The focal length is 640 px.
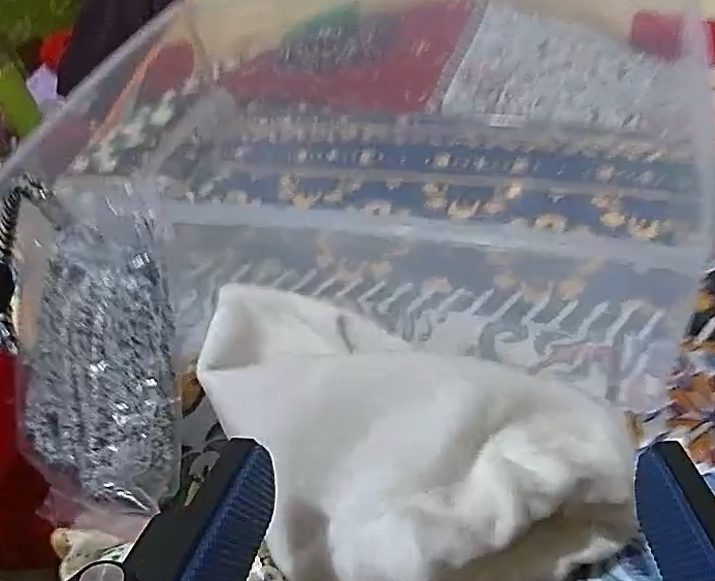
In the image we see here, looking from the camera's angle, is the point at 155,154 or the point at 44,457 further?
the point at 155,154

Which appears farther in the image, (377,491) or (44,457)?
(44,457)

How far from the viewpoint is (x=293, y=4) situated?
0.285 metres

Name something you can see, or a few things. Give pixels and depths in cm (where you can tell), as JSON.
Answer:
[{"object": "clear plastic bin", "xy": [366, 221]}, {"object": "white fluffy cloth", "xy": [428, 458], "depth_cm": 13.1}]

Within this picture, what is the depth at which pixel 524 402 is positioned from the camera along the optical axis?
0.467 feet

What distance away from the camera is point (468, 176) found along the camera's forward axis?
0.881ft

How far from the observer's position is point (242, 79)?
13.13 inches

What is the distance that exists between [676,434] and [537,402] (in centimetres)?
6.1

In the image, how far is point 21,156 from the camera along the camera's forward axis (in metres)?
0.233

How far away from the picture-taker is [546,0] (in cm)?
24.2

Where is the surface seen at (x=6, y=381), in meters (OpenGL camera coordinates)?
(-0.127, -0.031, -0.202)

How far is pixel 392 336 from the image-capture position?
0.179 m

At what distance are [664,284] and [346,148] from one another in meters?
0.200

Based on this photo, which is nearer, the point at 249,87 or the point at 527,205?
the point at 527,205

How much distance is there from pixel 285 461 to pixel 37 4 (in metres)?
1.741

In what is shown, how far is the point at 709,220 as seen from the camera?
0.418 ft

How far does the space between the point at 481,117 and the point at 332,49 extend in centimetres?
8.1

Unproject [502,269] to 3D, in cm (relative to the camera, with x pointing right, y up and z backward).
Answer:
(3.4, 0.5, -14.7)
